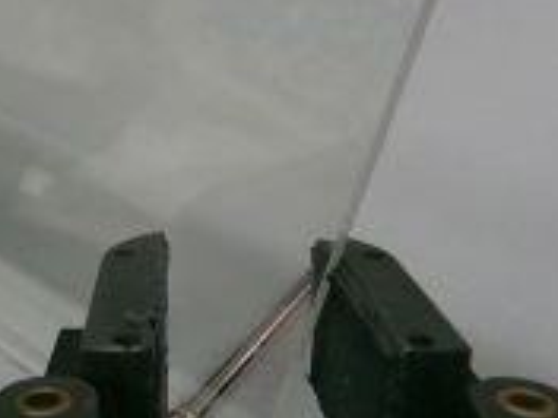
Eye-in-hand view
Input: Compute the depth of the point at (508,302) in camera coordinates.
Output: ~165 millimetres.
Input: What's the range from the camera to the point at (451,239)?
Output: ~176 millimetres.
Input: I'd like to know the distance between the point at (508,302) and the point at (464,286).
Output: ~10 millimetres.
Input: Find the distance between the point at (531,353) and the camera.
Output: ~157 millimetres.
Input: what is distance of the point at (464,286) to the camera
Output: ~168 millimetres.
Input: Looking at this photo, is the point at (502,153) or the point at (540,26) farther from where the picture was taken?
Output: The point at (540,26).
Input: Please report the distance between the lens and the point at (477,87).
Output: ~209 millimetres.
